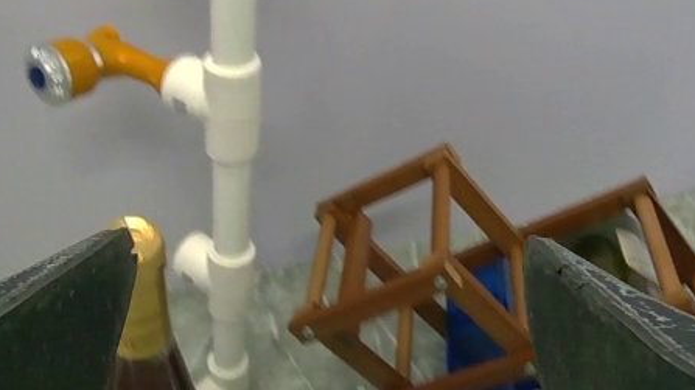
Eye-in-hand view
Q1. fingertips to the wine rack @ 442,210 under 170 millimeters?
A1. No.

